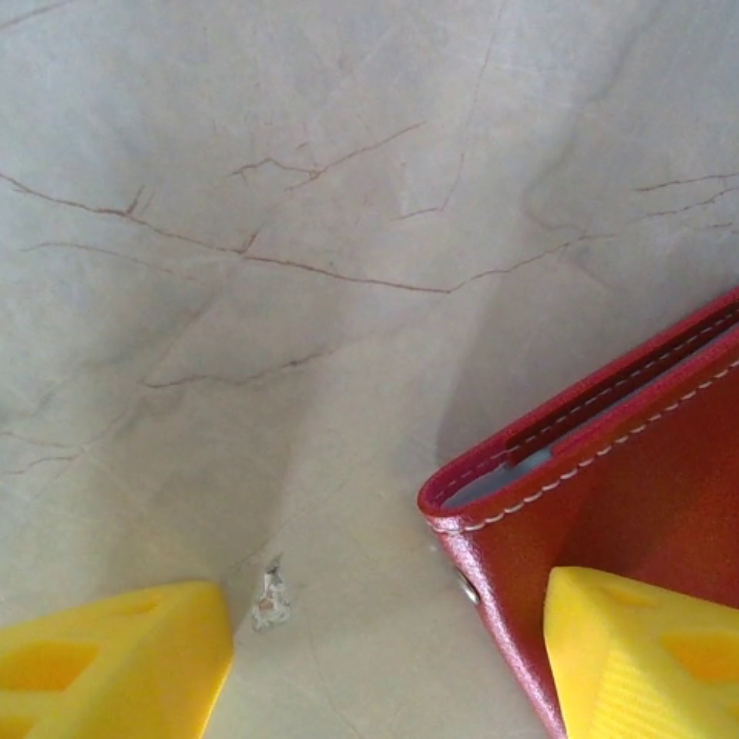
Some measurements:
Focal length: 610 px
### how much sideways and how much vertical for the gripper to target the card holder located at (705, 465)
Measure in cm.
right 5.1 cm, up 1.9 cm

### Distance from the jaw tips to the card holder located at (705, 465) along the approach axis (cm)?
0.9 cm

